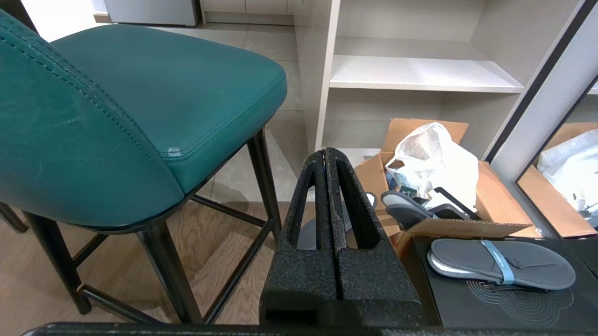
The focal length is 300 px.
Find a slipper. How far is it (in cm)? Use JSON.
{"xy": [502, 263], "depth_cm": 60.4}
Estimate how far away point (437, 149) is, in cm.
82.8
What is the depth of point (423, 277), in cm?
63.8
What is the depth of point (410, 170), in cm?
87.0
